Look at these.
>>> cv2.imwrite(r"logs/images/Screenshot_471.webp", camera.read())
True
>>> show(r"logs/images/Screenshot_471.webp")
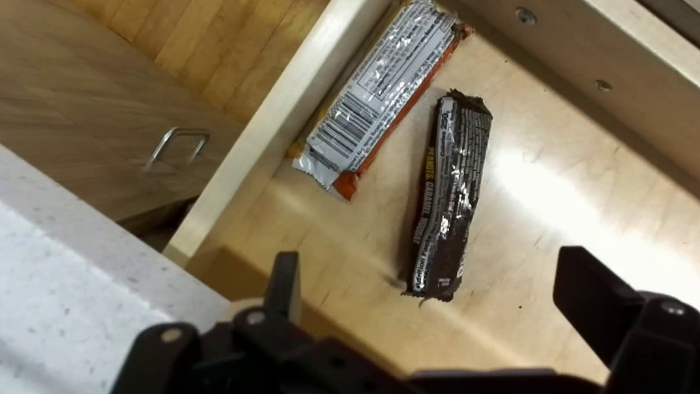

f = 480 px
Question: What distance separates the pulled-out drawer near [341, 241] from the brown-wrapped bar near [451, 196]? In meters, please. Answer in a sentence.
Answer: The segment joining the pulled-out drawer near [341, 241] and the brown-wrapped bar near [451, 196] has a length of 0.078 m.

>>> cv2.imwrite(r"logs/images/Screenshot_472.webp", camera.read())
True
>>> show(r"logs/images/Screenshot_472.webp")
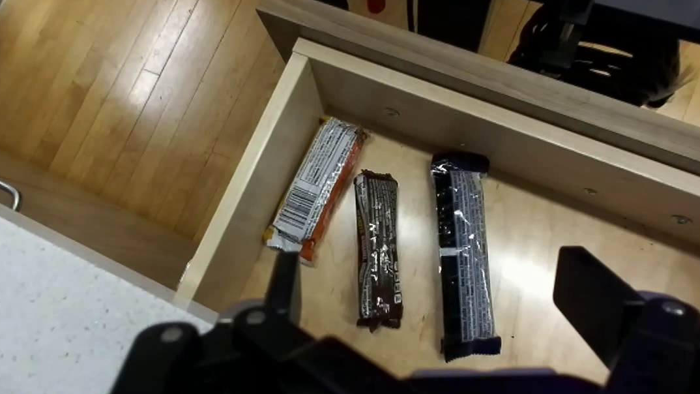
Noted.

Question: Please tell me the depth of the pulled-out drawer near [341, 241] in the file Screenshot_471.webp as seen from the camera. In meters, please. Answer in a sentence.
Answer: The range from the camera to the pulled-out drawer near [341, 241] in the file Screenshot_471.webp is 0.308 m.

